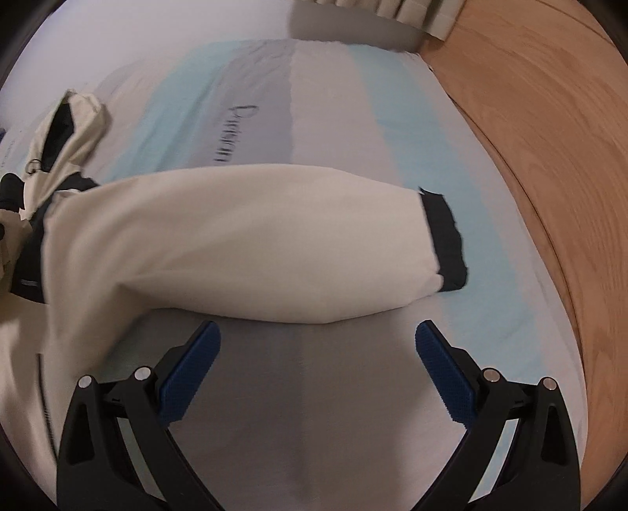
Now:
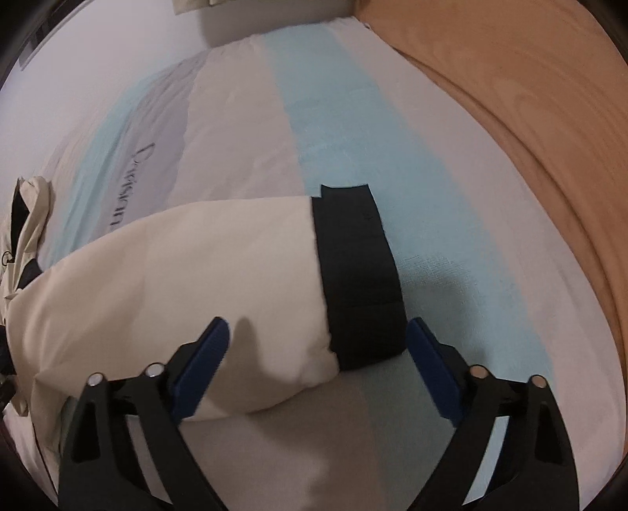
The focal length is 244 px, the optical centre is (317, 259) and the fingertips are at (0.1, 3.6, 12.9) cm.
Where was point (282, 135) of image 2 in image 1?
[377, 141]
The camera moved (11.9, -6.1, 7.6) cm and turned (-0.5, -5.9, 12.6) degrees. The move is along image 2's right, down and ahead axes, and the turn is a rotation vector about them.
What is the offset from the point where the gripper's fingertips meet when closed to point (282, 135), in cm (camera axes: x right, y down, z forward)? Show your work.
Same point in image 1: (377, 141)
Lens distortion: too large to triangulate
Depth by eye ~ 22.6 cm
Right of the camera ~ -3.6 cm
Down from the camera ~ -12.8 cm
From the fingertips = (right, down, depth) - fingertips = (-3.6, -12.8, 22.6) - (0.1, 3.6, 12.9) = (-3.7, -16.4, 9.7) cm
If I closed now, would that point be between the fingertips? no
